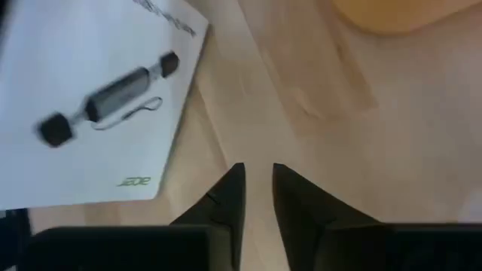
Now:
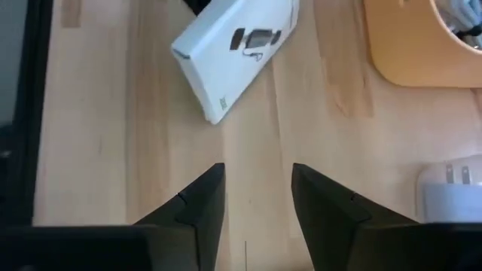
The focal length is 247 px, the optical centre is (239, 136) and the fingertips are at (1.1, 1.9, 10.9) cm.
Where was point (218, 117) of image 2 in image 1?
[151, 191]
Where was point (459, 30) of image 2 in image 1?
out of view
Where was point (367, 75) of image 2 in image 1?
[342, 39]
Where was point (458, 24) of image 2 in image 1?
out of view
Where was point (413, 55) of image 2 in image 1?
out of view
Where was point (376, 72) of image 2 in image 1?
[355, 29]
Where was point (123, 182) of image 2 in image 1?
out of view
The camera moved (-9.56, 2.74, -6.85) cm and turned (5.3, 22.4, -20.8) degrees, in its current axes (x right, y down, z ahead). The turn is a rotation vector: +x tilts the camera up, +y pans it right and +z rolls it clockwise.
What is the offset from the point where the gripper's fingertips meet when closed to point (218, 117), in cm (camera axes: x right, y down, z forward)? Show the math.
Same point in image 1: (151, 191)
Lens distortion: small
Without the rotation = (151, 191) rotated by (-5.3, -22.4, 20.8) degrees = (-11, 167)
Parallax in x = -11 − 218 = -229 px
Pixels from centre = -11 − 239 = -250 px
Depth = (focal length × move right − pixels from centre × move ahead) / parallax = (247 × (-9.56) − (-250) × (-6.85)) / (-229) = (-2361.32 − 1712.5) / (-229) = -4073.82 / (-229) = 17.8 cm
Right of the camera = (x − centre x) × depth / focal length = (218 − 239) × 17.8 / 247 = -1.5 cm
Down from the camera = (y − centre y) × depth / focal length = (117 − 136) × 17.8 / 247 = -1.4 cm
From the fingertips = (right, down, depth) − fingertips = (-1.5, -1.4, 17.8) − (1.1, 1.9, 10.9) = (-2.6, -3.3, 6.9) cm
If I closed now, would that point be between the fingertips? no
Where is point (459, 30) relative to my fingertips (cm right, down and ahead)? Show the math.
Same point in image 1: out of view, so can't triangulate
Depth by eye ≈ 19.6 cm
Right of the camera ≈ 17.7 cm
Down from the camera ≈ -8.5 cm
From the fingertips = (right, down, depth) − fingertips = (17.7, -8.5, 19.6) − (1.1, 1.9, 10.9) = (16.6, -10.4, 8.7) cm
If I closed now, would that point be between the fingertips? no
